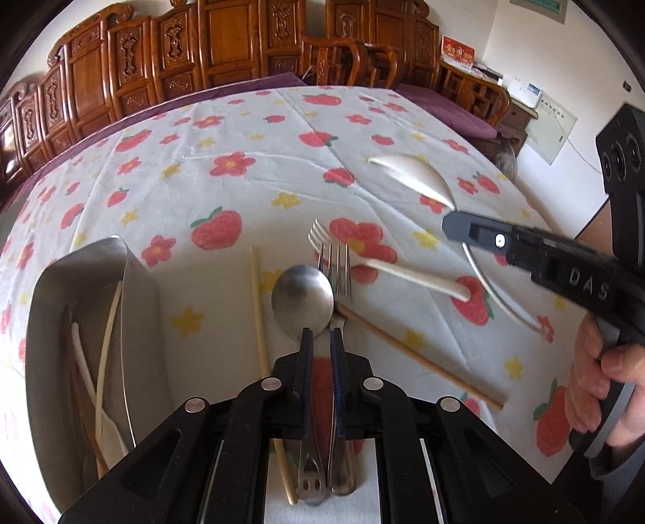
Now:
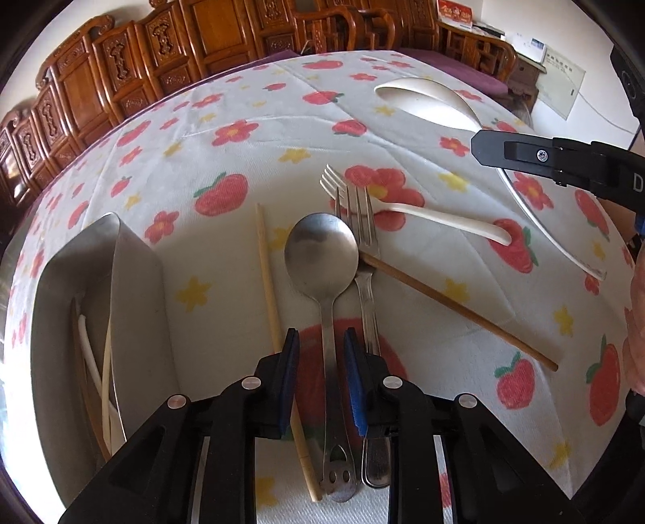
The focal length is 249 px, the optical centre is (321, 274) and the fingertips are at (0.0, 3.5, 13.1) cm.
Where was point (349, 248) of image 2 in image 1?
[326, 299]
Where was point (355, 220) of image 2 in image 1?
[334, 272]
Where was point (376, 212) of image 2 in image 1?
[353, 266]
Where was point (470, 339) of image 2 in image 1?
[422, 381]
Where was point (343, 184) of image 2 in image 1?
[328, 238]
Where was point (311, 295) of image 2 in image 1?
[292, 335]
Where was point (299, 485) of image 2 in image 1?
[275, 491]
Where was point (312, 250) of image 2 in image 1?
[295, 297]
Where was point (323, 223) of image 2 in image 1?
[306, 274]
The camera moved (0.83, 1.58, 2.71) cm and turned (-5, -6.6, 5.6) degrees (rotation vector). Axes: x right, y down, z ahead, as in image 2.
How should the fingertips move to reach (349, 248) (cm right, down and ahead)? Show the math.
Match in image 1: (326, 299)
Lens distortion: small
Corrected for the turn = (326, 299) rotated by (5, 6.6, -5.6) degrees = (356, 275)
Disparity in y = 275 - 248 = 27 px
Pixels from centre = 275 - 274 = 1 px
Depth = (focal length · move down - pixels from centre · move ahead) / disparity = (249 · 1.58 - 1 · 2.71) / 27 = (393.42 - 2.71) / 27 = 390.71 / 27 = 14.5 cm
Right of the camera = (x - centre x) · depth / focal length = (349 - 321) · 14.5 / 249 = 1.6 cm
Down from the camera = (y - centre y) · depth / focal length = (248 - 274) · 14.5 / 249 = -1.5 cm
Offset = (right, down, depth) - fingertips = (1.6, -1.5, 14.5) - (0.0, 3.5, 13.1) = (1.6, -5.0, 1.4) cm
Is that point where the fingertips would close? no
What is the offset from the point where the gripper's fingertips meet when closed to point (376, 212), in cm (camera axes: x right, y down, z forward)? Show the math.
Match in image 1: (353, 266)
Lens distortion: too large to triangulate
Depth by eye ≈ 16.7 cm
Right of the camera ≈ 3.8 cm
Down from the camera ≈ -4.3 cm
Offset = (right, down, depth) - fingertips = (3.8, -4.3, 16.7) - (0.0, 3.5, 13.1) = (3.8, -7.8, 3.6) cm
Is that point where the fingertips would close? no
